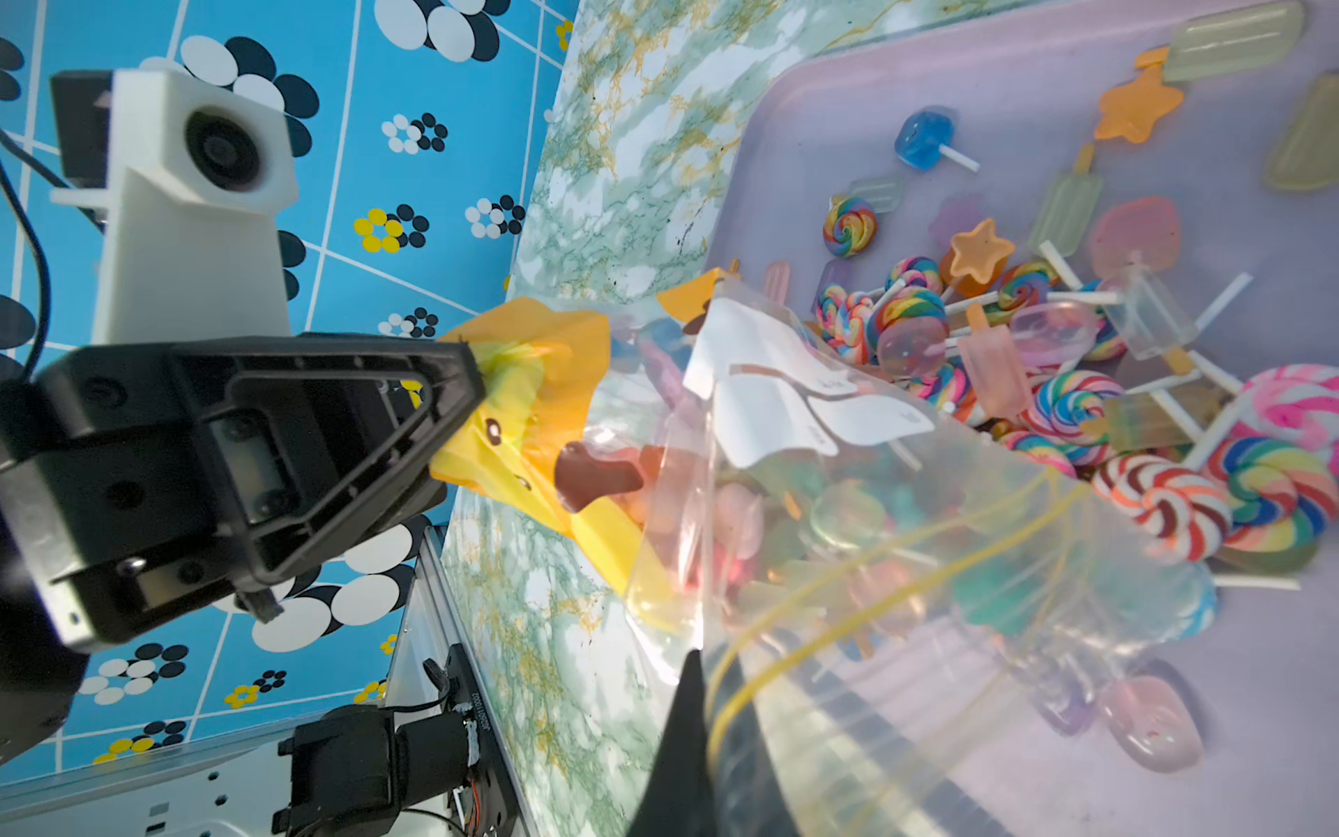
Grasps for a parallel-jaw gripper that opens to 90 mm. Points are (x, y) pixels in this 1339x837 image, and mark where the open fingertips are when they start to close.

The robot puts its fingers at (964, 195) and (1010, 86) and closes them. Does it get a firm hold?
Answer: No

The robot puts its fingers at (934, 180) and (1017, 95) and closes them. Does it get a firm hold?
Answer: No

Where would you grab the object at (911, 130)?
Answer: [[893, 181], [968, 104]]

